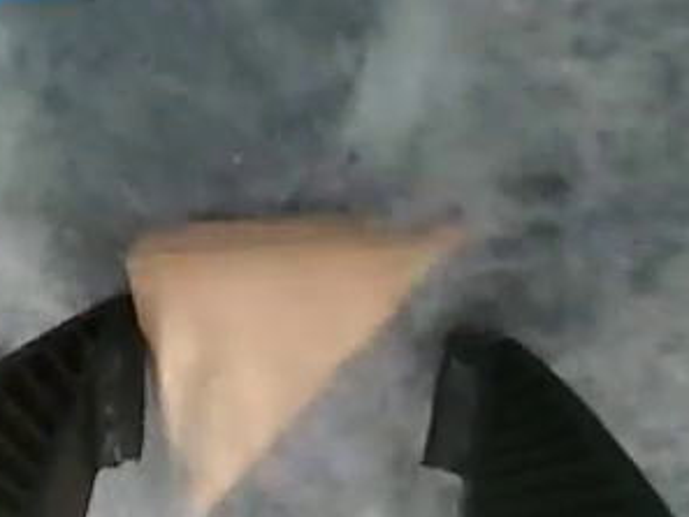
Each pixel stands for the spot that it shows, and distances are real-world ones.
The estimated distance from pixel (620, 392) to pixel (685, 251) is 2.0 cm.
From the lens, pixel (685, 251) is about 11.7 cm away.
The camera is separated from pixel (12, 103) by 10.3 cm.
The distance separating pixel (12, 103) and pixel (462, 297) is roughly 5.3 cm.
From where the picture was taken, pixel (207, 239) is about 10.9 cm away.
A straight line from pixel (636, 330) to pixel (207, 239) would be 4.9 cm long.
